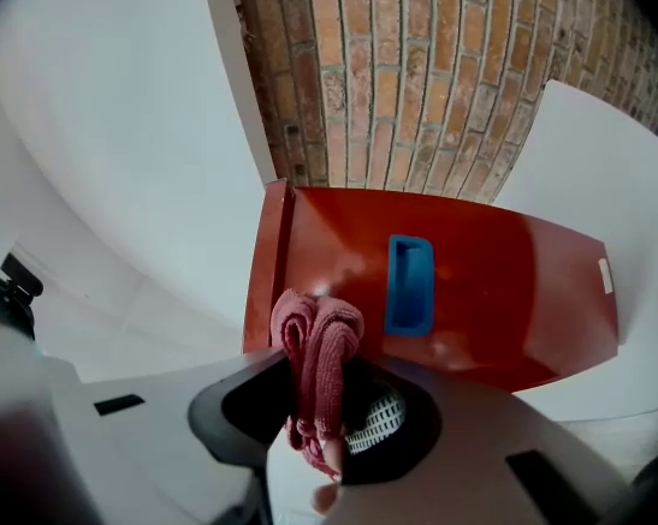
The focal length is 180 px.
1. The point at <164, 335> is how far from the camera, in m?
1.539 m
2. The cloth located at <319, 357> is how far from the camera, in m?
0.088 m
3. The point at <300, 267> is how far from the camera, in m?
0.147 m
4. The point at <170, 294> is how far from the camera, in m?
1.625 m
5. The point at <397, 156> is how far from the camera, in m?
0.428 m
